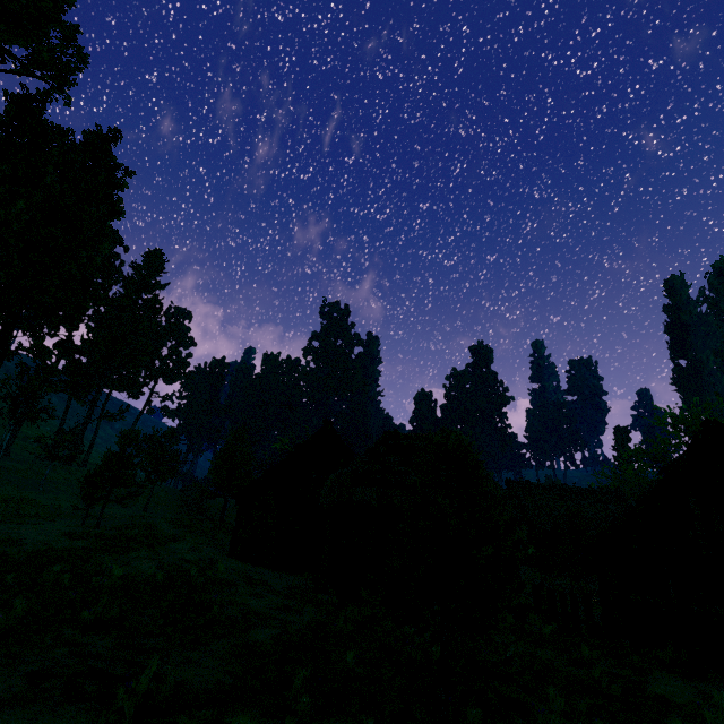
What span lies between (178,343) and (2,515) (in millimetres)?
46203

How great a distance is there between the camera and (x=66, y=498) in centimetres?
3294

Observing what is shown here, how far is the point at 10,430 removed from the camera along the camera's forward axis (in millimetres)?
37031

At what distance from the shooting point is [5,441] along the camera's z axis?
36.6 meters

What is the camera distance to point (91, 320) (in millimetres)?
47656

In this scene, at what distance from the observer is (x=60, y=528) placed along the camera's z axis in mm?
16469

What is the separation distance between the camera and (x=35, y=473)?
121ft

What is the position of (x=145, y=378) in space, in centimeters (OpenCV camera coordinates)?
(-3101, 235, 5181)

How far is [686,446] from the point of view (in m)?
33.7

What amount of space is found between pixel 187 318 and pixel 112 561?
62.7 meters

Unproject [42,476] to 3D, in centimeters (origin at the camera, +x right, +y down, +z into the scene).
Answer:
(-3242, 1165, 3672)

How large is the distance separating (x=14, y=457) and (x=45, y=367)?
57.1 feet

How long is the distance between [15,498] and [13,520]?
6.76 meters

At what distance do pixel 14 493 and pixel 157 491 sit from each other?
789 inches

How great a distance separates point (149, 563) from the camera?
11562 mm

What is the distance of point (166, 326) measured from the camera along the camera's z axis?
6469cm

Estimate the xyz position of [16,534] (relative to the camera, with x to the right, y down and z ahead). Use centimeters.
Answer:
(-1346, 672, 1409)
